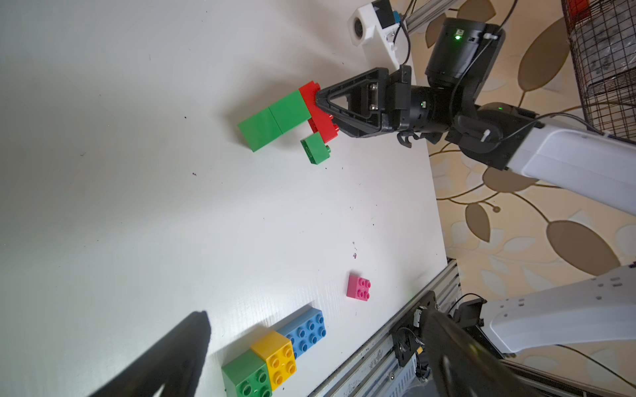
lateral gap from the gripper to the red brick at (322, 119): 0.6 cm right
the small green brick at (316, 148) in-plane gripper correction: 0.1 cm left, then 1.8 cm up
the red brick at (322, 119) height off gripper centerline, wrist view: 4.6 cm up
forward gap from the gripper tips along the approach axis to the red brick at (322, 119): 21.8 cm
